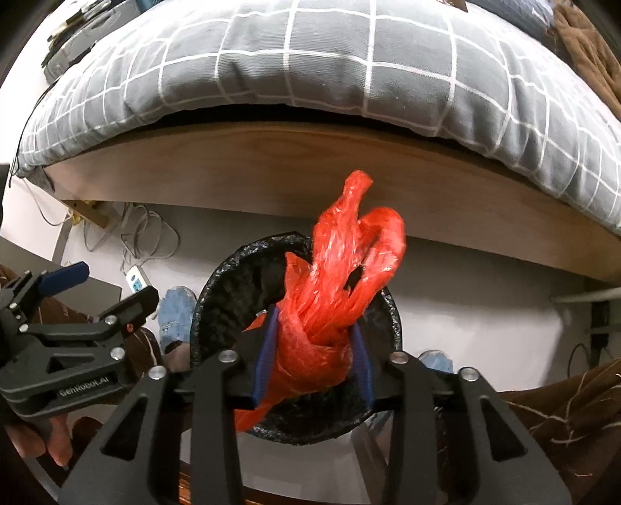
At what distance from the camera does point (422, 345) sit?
500 millimetres

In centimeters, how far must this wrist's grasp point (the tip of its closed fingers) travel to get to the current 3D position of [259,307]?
33.5

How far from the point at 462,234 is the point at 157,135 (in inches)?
15.38

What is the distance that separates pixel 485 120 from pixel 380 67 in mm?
74

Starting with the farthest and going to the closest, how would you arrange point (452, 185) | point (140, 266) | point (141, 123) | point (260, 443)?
1. point (140, 266)
2. point (260, 443)
3. point (452, 185)
4. point (141, 123)

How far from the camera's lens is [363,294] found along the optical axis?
0.338 feet

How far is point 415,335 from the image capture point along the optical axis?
509 millimetres

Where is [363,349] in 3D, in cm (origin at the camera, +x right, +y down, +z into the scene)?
(1.8, 3.6, 8.4)

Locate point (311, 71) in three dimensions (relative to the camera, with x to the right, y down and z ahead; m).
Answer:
(-0.003, -0.104, 0.108)

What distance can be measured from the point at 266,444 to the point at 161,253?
1.991 feet

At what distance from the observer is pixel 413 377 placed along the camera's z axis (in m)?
0.065

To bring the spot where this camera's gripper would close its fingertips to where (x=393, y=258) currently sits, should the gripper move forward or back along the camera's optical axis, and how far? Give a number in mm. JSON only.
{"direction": "back", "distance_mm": 24}

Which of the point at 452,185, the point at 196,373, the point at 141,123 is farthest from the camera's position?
the point at 452,185

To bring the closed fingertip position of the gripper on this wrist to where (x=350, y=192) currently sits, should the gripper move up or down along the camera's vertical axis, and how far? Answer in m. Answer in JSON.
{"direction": "up", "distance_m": 0.071}

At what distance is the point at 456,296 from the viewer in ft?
1.730

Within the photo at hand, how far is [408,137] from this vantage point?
0.546 feet

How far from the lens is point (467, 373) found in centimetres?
6.3

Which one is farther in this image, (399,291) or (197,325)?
(399,291)

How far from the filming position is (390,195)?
0.241 meters

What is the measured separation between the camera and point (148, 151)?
0.702ft

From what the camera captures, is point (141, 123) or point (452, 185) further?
point (452, 185)

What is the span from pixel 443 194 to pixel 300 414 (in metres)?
0.333

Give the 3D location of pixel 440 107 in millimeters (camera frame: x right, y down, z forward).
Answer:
(73, -86, 108)

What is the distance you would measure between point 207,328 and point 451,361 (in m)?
0.510

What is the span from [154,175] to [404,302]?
55.6cm

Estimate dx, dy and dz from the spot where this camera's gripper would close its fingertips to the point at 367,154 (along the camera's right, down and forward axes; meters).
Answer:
(0.043, -0.121, 0.061)

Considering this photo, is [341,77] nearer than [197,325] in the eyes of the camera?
Yes
